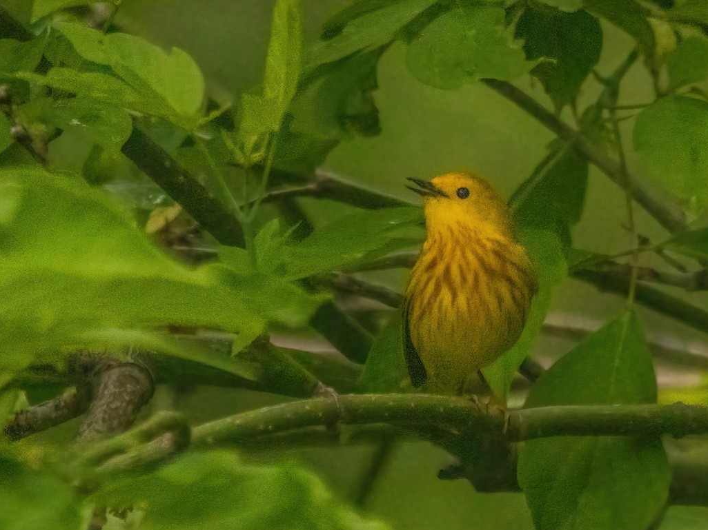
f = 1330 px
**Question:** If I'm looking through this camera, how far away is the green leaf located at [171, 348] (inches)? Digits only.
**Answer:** 15.1

